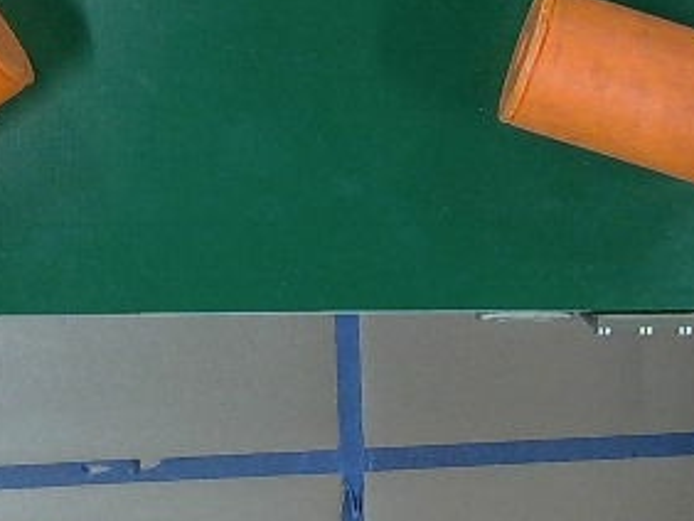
the spot at pixel <392, 291> camera depth:
39.6 cm
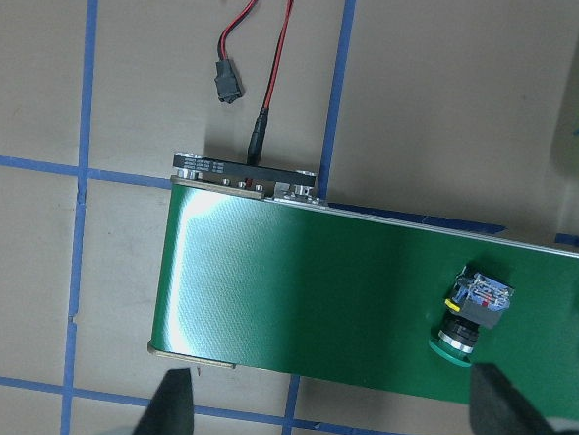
the spot at pixel <161, 396> camera depth:
12.7 cm
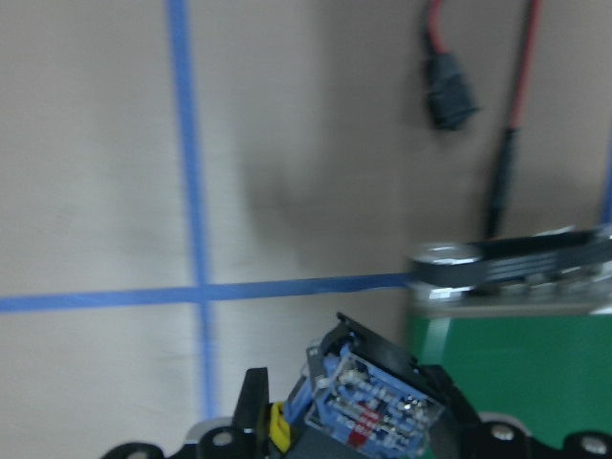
the spot at pixel <402, 230> camera depth:
25.5 cm
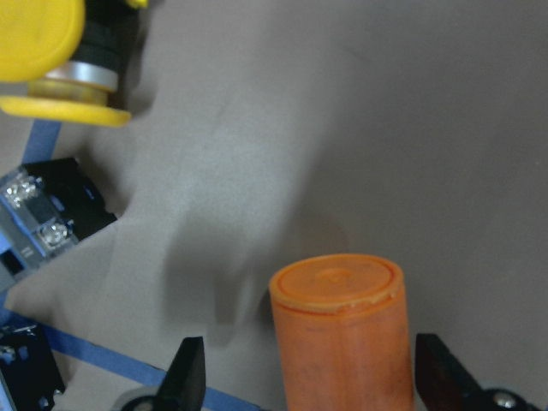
the spot at pixel <207, 262> camera depth:
16.3 cm
